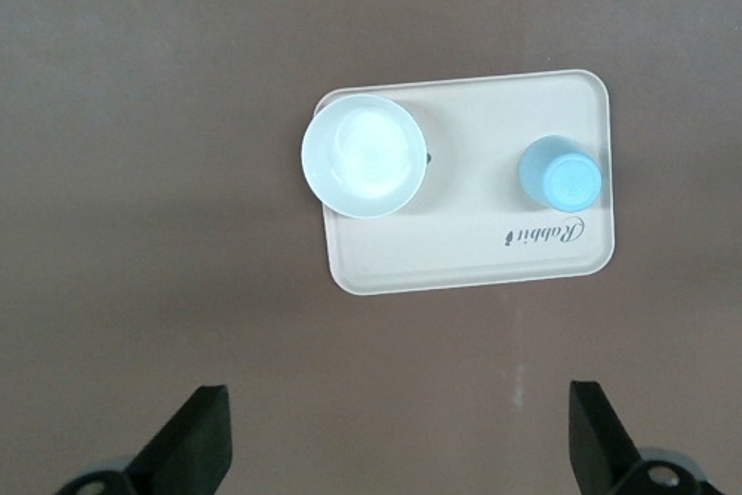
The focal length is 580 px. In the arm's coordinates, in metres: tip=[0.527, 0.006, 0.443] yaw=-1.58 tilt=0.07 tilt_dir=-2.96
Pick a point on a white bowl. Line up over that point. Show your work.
White bowl: at (363, 144)
Where the gripper would land: (422, 177)
Gap right in the picture ≈ -0.059 m
Gap up in the picture ≈ 0.028 m
Picture right, in the arm's axes = (cos(yaw), sin(yaw)) = (cos(-1.58), sin(-1.58)) = (-0.009, -1.000)
Picture up, in the arm's axes = (-sin(yaw), cos(yaw)) = (1.000, -0.009)
Move = gap right × picture right + gap up × picture up = -0.059 × (-0.009, -1.000) + 0.028 × (1.000, -0.009) = (0.029, 0.059) m
Goal = tip + move = (0.527, 0.006) + (0.029, 0.059) = (0.556, 0.065) m
Length of the move = √(0.029² + 0.059²) = 0.066 m
Lined up already (within 0.02 m)? 0.066 ≥ 0.02, so no
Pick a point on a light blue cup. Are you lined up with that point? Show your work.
Light blue cup: at (560, 177)
Where the gripper would land: (422, 177)
Gap right in the picture ≈ 0.126 m
Gap up in the picture ≈ 0.001 m
Picture right, in the arm's axes = (cos(yaw), sin(yaw)) = (cos(-1.58), sin(-1.58)) = (-0.009, -1.000)
Picture up, in the arm's axes = (-sin(yaw), cos(yaw)) = (1.000, -0.009)
Move = gap right × picture right + gap up × picture up = 0.126 × (-0.009, -1.000) + 0.001 × (1.000, -0.009) = (0.000, -0.126) m
Goal = tip + move = (0.527, 0.006) + (0.000, -0.126) = (0.527, -0.120) m
Length of the move = √(0.000² + (-0.126)²) = 0.126 m
Lined up (within 0.02 m)? 0.126 ≥ 0.02, so no
